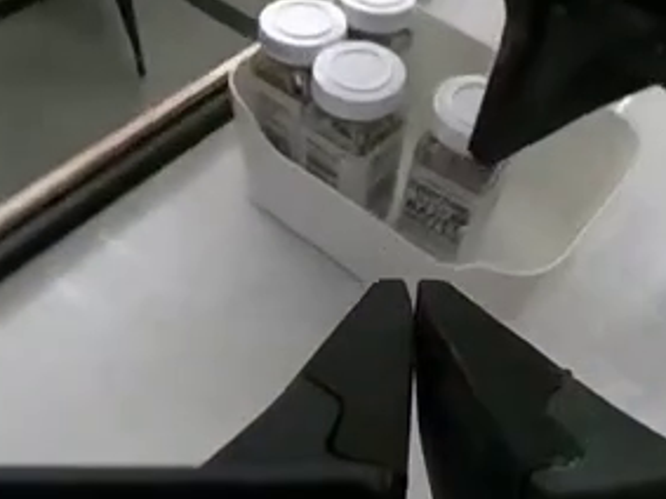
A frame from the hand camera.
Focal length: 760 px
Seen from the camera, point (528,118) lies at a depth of 281 mm.
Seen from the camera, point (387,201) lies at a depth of 421 mm.
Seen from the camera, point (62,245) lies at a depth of 417 mm.
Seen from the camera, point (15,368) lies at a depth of 372 mm.
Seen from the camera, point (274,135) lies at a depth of 401 mm.
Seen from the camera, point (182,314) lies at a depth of 396 mm.
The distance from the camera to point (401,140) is 379 mm.
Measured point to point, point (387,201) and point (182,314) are 125 mm apart.
